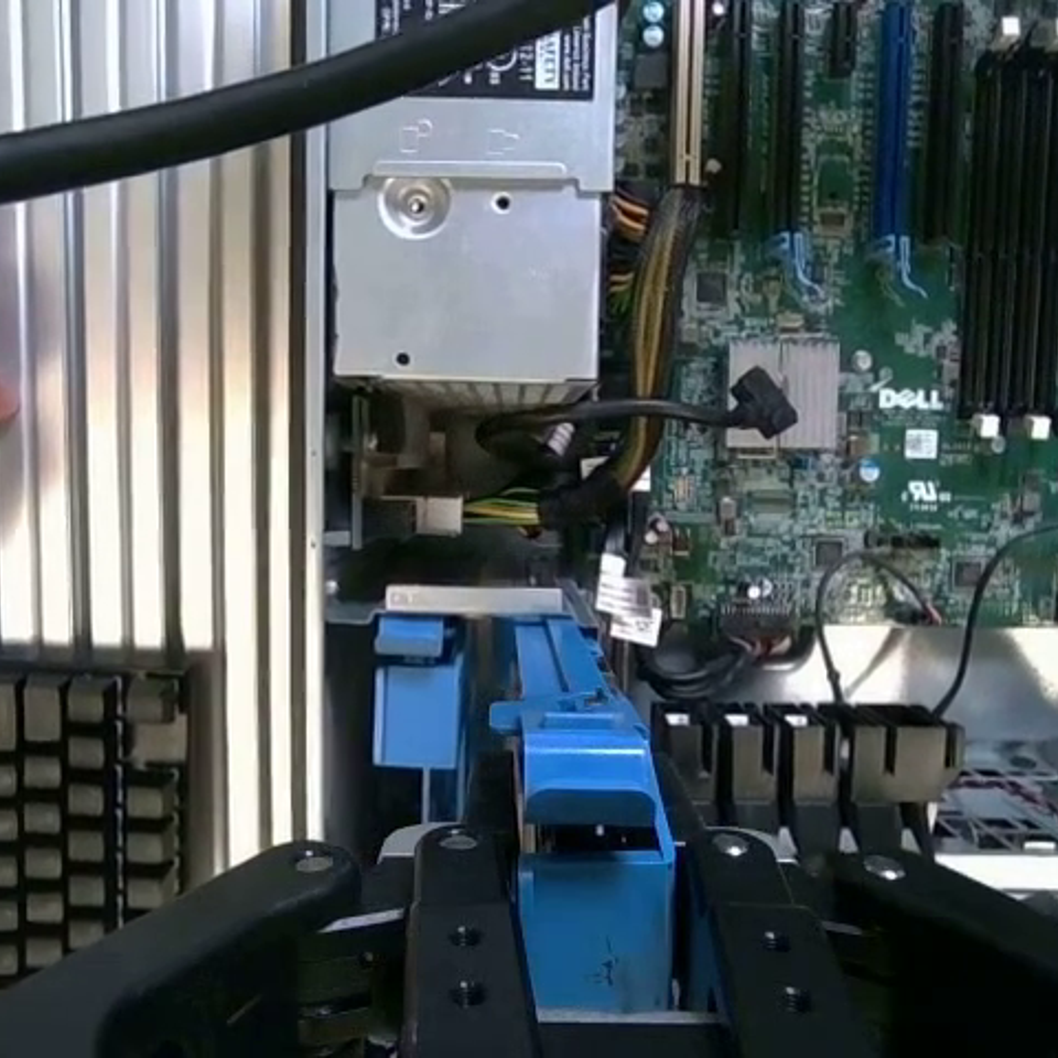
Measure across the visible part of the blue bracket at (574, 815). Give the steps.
Physical span ≈ 1.9 cm
Edges: (525, 823), (663, 802)
Apparent span = √((663 - 525)² + (823 - 802)²) = 140 px
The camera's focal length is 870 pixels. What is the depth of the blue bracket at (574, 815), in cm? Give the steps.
Depth = focal length × physical span / apparent span = 870 × 1.9 / 140 = 11.8 cm
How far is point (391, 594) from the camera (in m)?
0.220
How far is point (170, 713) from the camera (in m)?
0.356
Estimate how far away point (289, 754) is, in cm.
37.9
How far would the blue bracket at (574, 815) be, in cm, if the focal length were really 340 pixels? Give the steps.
Depth = focal length × physical span / apparent span = 340 × 1.9 / 140 = 4.6 cm
